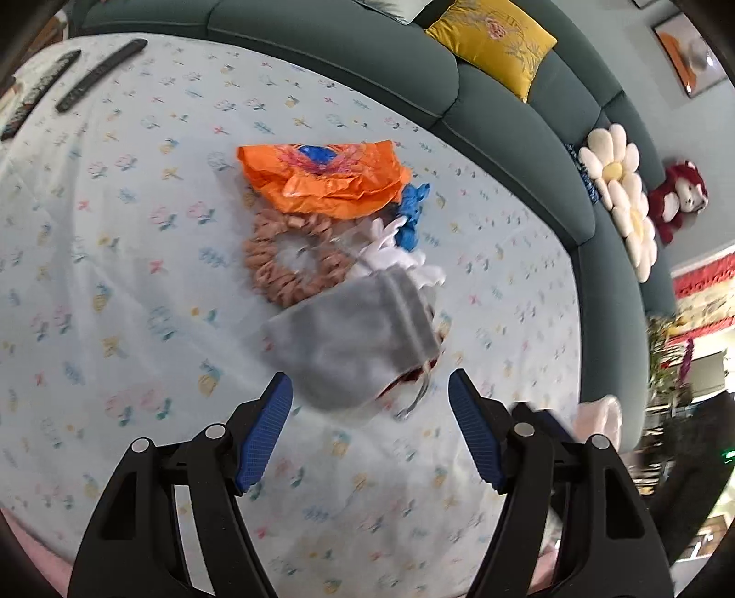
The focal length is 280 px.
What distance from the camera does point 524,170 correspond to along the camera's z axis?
25.86 inches

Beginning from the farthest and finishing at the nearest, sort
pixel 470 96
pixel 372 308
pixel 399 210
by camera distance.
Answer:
pixel 470 96
pixel 399 210
pixel 372 308

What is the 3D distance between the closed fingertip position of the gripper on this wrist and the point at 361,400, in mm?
50

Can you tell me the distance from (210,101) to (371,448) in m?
0.342

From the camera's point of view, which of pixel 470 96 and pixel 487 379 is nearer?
pixel 487 379

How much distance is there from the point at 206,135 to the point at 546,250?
474 mm

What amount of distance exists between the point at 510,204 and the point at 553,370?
0.244 metres

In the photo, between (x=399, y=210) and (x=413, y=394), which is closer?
(x=413, y=394)

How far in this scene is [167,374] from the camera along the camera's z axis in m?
0.139

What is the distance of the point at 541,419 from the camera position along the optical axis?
0.125m

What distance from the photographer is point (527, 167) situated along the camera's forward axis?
0.652 meters

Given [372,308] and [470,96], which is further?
[470,96]

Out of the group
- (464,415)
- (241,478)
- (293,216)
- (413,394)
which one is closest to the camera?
(241,478)

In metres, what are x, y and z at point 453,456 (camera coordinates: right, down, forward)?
(0.075, 0.138, 0.213)

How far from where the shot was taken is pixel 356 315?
0.159 meters

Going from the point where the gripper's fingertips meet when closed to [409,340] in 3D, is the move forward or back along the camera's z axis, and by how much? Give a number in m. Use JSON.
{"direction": "forward", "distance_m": 0.038}

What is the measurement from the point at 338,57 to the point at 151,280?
655 millimetres

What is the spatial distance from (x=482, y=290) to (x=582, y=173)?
1009 millimetres

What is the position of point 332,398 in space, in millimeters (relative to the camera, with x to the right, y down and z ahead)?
(-23, 64, 173)

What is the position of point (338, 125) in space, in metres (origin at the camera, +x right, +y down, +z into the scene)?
(-0.031, -0.182, 0.258)

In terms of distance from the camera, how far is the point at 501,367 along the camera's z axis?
266 millimetres

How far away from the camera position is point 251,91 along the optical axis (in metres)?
0.219

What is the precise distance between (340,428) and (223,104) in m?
0.306

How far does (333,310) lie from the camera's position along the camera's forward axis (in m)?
0.159

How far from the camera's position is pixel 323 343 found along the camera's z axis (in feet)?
0.526

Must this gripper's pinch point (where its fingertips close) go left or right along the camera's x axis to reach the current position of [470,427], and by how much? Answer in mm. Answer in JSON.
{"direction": "right", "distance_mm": 36}

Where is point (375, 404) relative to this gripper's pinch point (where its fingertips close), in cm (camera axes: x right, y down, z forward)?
(0.6, 4.2, 6.7)
